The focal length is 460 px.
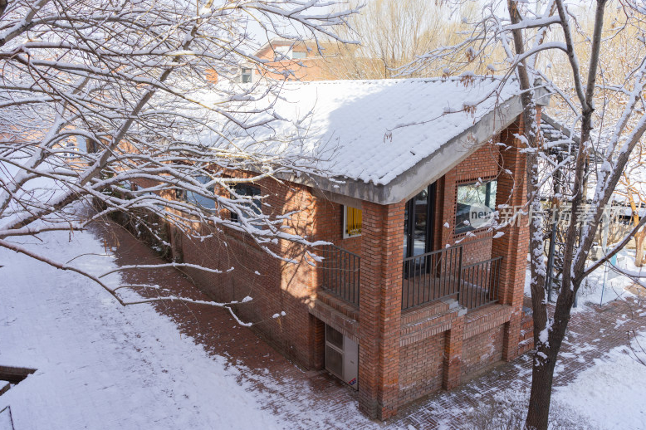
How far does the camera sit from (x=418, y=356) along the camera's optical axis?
7.81 meters

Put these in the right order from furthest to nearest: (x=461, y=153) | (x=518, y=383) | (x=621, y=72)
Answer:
(x=621, y=72) → (x=518, y=383) → (x=461, y=153)

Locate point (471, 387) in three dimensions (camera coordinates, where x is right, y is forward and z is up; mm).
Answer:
(2662, 8343, -3096)

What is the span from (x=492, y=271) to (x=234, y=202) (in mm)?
5472

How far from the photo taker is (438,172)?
671 cm

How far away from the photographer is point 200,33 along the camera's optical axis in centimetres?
493

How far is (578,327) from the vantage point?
1082 cm

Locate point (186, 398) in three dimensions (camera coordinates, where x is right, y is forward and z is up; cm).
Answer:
(-236, 800, -317)

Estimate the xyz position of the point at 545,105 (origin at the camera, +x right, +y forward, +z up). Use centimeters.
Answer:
(386, 809, 190)

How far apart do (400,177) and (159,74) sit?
3.99 m

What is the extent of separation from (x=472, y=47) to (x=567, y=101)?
56.9 inches

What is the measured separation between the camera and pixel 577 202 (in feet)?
18.8

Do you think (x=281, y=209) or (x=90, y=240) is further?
(x=90, y=240)

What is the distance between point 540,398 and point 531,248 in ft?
6.89

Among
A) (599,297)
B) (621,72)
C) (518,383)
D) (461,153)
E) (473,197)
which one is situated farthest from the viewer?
(621,72)

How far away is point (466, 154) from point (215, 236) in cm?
607

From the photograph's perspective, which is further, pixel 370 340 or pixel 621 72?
pixel 621 72

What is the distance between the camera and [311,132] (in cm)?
884

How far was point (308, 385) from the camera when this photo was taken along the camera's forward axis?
27.4 ft

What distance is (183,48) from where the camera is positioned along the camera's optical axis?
495 centimetres

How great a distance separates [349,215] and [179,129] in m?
3.75

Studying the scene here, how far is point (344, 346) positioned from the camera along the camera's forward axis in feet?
27.2

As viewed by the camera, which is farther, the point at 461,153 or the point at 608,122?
the point at 608,122
